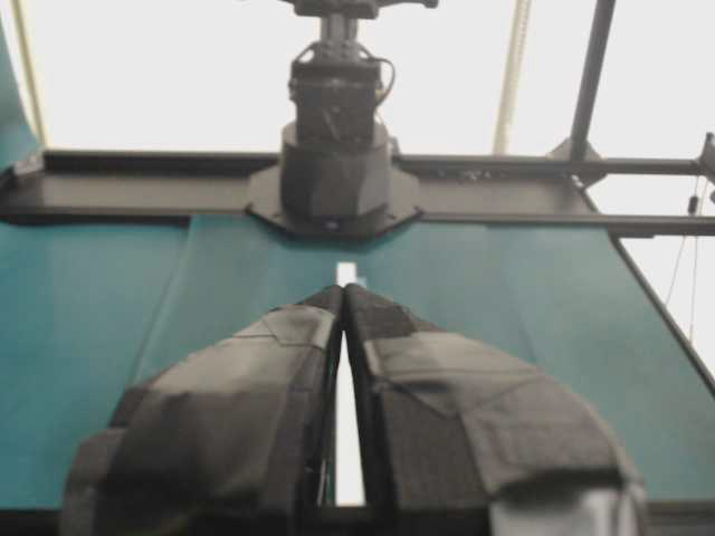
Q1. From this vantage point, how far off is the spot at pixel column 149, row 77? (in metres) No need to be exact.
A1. 1.41

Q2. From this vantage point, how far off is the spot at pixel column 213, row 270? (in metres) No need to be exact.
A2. 0.71

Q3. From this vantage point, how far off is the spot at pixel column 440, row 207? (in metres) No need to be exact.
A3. 0.86

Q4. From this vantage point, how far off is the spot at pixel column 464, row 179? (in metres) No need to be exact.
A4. 0.94

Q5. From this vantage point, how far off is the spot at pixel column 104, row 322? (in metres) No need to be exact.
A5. 0.64

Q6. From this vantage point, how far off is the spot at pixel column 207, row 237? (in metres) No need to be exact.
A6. 0.77

